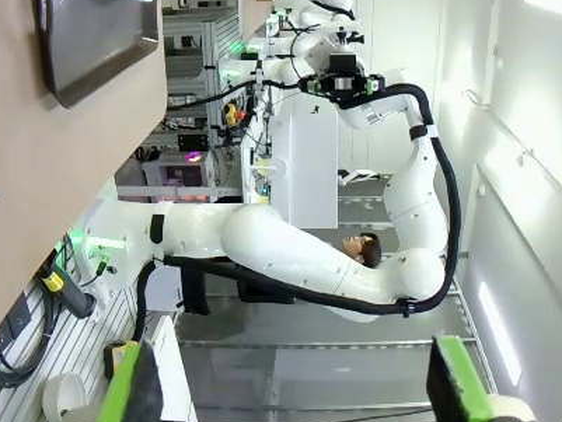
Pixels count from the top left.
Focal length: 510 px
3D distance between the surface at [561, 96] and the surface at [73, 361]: 2.8 m
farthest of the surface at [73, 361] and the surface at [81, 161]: the surface at [73, 361]
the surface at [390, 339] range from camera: 3.8 m
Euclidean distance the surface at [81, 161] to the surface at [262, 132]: 2.0 m
